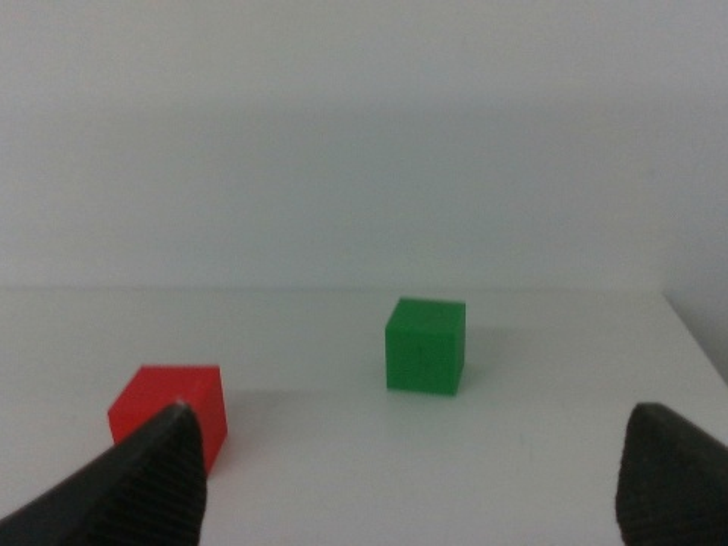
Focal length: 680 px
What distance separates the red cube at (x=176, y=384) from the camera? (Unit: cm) It's 41.8 centimeters away.
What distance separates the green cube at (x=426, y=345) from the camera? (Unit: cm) It's 47.5 centimeters away.
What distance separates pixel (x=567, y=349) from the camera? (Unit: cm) It's 54.4 centimeters away.
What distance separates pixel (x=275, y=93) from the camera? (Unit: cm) It's 58.7 centimeters away.
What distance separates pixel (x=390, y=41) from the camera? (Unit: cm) It's 56.4 centimeters away.
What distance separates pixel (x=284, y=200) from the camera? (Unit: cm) It's 62.9 centimeters away.
